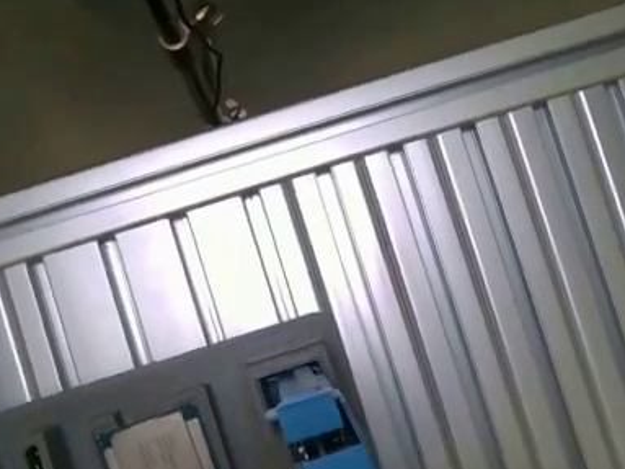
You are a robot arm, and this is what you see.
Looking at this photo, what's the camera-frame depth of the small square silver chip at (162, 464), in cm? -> About 29.6 centimeters.
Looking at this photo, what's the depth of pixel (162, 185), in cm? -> About 33.7 centimeters.
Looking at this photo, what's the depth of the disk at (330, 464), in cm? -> About 16.5 centimeters.
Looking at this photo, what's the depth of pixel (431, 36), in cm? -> About 119.3 centimeters.
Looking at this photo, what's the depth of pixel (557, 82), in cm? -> About 35.0 centimeters.
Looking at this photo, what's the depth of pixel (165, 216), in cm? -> About 33.5 centimeters.
